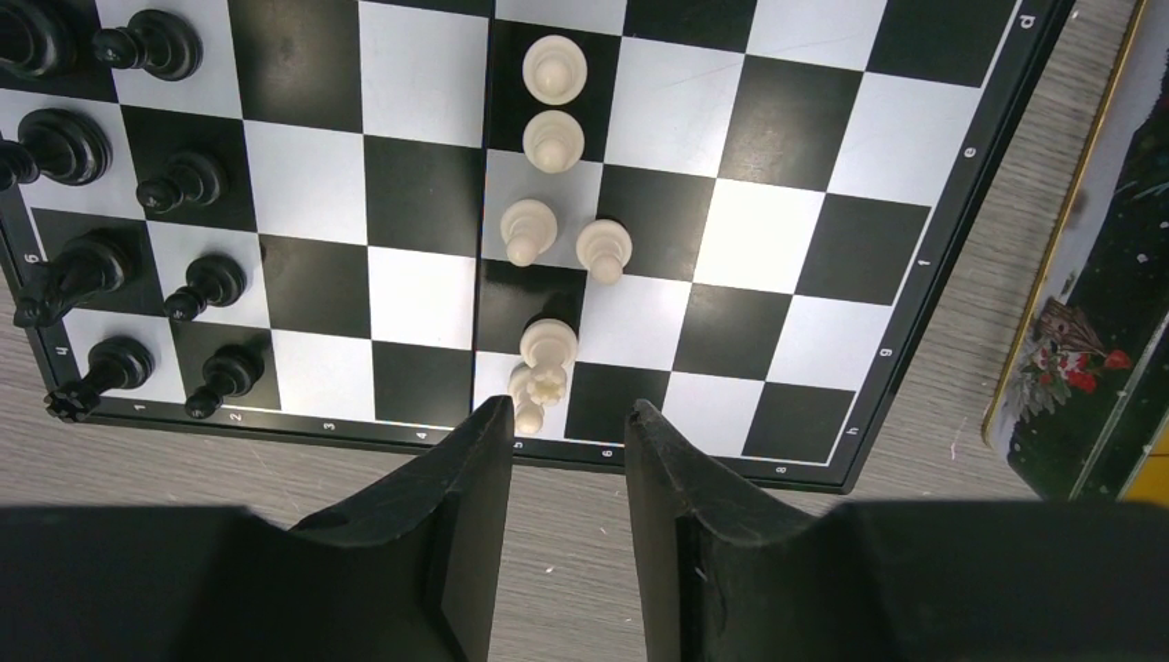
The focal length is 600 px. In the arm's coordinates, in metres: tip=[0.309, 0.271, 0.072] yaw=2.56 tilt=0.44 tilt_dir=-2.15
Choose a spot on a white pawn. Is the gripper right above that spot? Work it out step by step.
White pawn: pixel (553, 134)
Spot straight below the gripper: (566, 349)
Error right in the picture ≈ -0.004 m
Error up in the picture ≈ 0.062 m
Picture right, in the arm's axes = (cos(yaw), sin(yaw)) = (cos(2.56), sin(2.56)) = (-0.836, 0.549)
Picture up, in the arm's axes = (-sin(yaw), cos(yaw)) = (-0.549, -0.836)
Move = error right · picture right + error up · picture up = -0.004 · (-0.836, 0.549) + 0.062 · (-0.549, -0.836) = (-0.031, -0.054) m
Target = tip + move = (0.309, 0.271) + (-0.031, -0.054) = (0.278, 0.217) m
Length of the move = √((-0.031)² + (-0.054)²) = 0.062 m
Lined up (within 0.02 m)? 0.062 ≥ 0.02, so no
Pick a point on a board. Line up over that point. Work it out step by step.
Board: pixel (797, 124)
Spot straight below the gripper: (566, 349)
Error right in the picture ≈ 0.061 m
Error up in the picture ≈ 0.064 m
Picture right, in the arm's axes = (cos(yaw), sin(yaw)) = (cos(2.56), sin(2.56)) = (-0.836, 0.549)
Picture up, in the arm's axes = (-sin(yaw), cos(yaw)) = (-0.549, -0.836)
Move = error right · picture right + error up · picture up = 0.061 · (-0.836, 0.549) + 0.064 · (-0.549, -0.836) = (-0.086, -0.020) m
Target = tip + move = (0.309, 0.271) + (-0.086, -0.020) = (0.223, 0.251) m
Length of the move = √((-0.086)² + (-0.020)²) = 0.088 m
Lined up to begin with (within 0.02 m)? 0.088 ≥ 0.02, so no
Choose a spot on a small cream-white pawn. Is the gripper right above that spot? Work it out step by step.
Small cream-white pawn: pixel (603, 242)
Spot straight below the gripper: (566, 349)
Error right in the picture ≈ 0.010 m
Error up in the picture ≈ 0.034 m
Picture right, in the arm's axes = (cos(yaw), sin(yaw)) = (cos(2.56), sin(2.56)) = (-0.836, 0.549)
Picture up, in the arm's axes = (-sin(yaw), cos(yaw)) = (-0.549, -0.836)
Move = error right · picture right + error up · picture up = 0.010 · (-0.836, 0.549) + 0.034 · (-0.549, -0.836) = (-0.027, -0.023) m
Target = tip + move = (0.309, 0.271) + (-0.027, -0.023) = (0.282, 0.248) m
Length of the move = √((-0.027)² + (-0.023)²) = 0.035 m
Lined up (within 0.02 m)? 0.035 ≥ 0.02, so no
